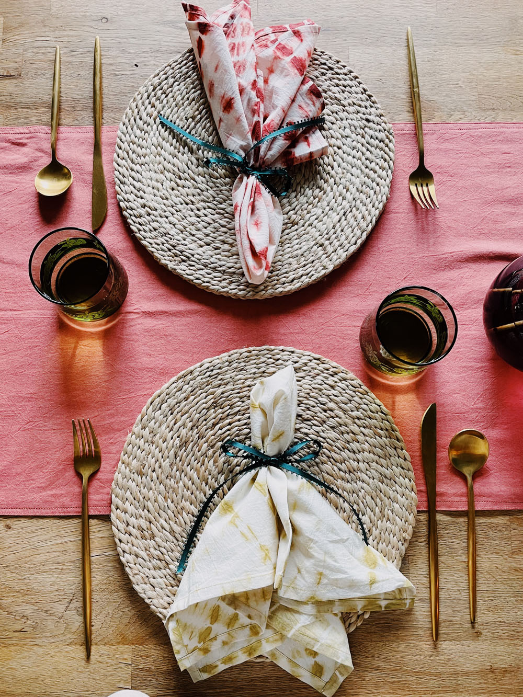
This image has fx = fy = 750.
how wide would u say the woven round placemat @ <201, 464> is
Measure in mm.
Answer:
About 284 mm.
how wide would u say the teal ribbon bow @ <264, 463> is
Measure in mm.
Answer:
About 151 mm.
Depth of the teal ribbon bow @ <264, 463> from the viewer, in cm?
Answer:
About 68.9 cm.
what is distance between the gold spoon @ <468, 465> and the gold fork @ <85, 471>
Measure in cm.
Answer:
About 36.7 cm.
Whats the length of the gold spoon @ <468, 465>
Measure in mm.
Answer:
About 186 mm.
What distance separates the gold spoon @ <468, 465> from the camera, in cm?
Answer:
About 72.6 cm.
